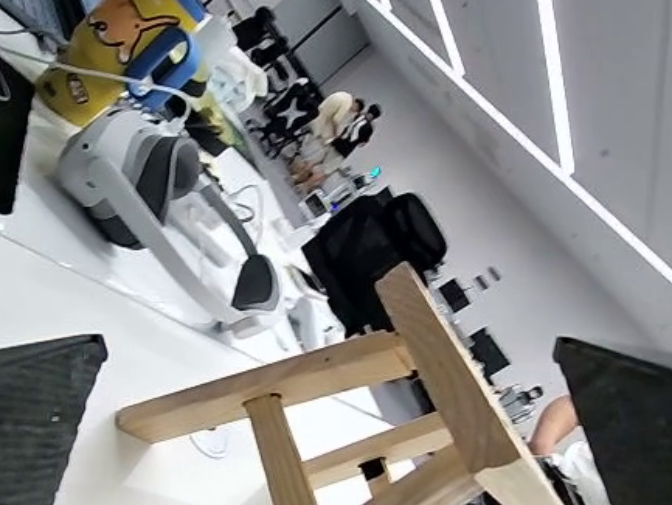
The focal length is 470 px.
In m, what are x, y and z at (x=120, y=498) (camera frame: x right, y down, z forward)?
(-0.145, 0.164, 0.294)

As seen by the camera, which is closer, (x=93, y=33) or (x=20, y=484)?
(x=20, y=484)

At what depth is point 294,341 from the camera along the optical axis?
785 millimetres

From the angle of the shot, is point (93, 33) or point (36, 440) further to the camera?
point (93, 33)

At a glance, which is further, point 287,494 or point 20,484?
point 287,494

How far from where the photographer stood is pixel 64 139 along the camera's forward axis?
1.874 ft

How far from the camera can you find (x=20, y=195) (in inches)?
16.89

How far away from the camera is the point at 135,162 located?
48.7 cm

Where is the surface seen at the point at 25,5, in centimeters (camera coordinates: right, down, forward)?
(-44.3, -34.7, 71.4)

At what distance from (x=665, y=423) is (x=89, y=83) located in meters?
0.65

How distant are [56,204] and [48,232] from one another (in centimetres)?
5.1

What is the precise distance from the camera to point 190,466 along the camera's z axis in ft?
1.20

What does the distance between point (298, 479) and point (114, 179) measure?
0.35m

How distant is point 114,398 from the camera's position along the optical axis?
351mm

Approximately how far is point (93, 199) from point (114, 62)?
193 millimetres

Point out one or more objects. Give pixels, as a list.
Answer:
- crossbars (353,449)

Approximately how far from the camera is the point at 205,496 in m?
0.36

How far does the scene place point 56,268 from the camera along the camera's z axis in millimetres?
399
